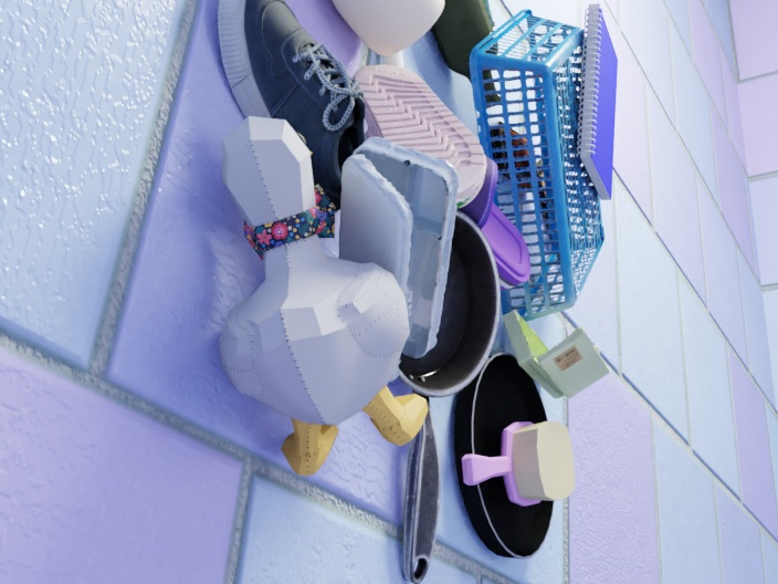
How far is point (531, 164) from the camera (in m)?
1.242
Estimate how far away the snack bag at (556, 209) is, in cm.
149.4
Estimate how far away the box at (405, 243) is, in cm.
86.4
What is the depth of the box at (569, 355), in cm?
124.7
